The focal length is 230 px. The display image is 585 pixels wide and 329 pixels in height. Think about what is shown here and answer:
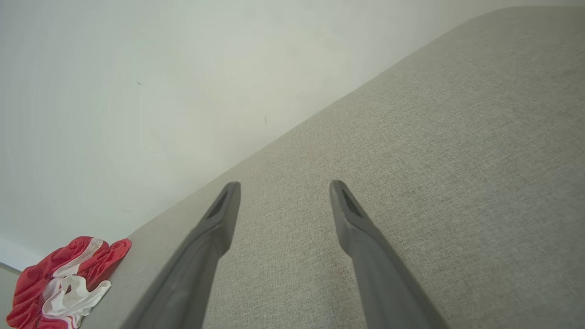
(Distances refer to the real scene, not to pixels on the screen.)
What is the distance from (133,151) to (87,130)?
0.398ft

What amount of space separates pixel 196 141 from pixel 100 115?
0.802ft

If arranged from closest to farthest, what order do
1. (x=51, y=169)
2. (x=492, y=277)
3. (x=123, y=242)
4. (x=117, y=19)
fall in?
(x=492, y=277) → (x=117, y=19) → (x=123, y=242) → (x=51, y=169)

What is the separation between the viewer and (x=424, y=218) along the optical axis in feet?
0.537

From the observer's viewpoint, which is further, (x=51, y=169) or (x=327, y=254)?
(x=51, y=169)

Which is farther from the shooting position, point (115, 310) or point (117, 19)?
point (117, 19)

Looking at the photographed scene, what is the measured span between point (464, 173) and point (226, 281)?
0.239 meters

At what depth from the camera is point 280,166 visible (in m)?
0.332

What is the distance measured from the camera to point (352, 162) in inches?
9.58

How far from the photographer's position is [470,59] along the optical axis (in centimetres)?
25.6

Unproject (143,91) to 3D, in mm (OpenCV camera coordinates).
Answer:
(-364, -218, 522)

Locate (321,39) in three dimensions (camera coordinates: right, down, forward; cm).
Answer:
(5.7, -30.4, 47.0)

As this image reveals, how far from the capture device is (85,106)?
0.537 metres

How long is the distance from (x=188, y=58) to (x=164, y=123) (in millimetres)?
181

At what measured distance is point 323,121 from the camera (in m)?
0.360

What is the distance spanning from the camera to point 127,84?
51.1 cm

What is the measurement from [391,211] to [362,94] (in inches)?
9.38

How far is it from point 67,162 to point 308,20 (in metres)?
0.772

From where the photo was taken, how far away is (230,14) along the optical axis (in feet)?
1.442

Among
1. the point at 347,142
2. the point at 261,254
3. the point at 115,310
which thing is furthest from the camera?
the point at 115,310

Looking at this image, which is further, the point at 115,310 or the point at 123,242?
the point at 123,242

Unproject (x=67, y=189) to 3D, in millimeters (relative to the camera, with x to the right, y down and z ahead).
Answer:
(-737, 24, 687)

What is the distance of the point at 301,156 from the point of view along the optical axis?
0.314m
